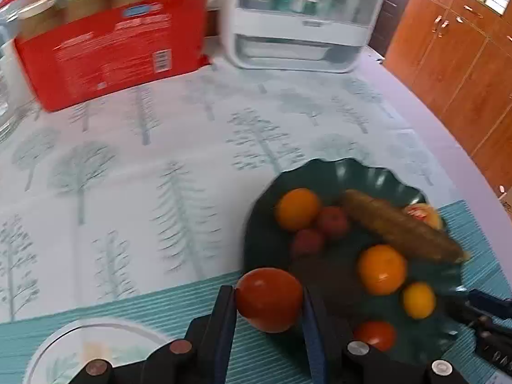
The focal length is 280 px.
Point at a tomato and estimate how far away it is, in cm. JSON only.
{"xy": [269, 298], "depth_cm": 11.1}
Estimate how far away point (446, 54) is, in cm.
129.9
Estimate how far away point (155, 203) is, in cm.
27.2
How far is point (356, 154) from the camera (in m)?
0.35
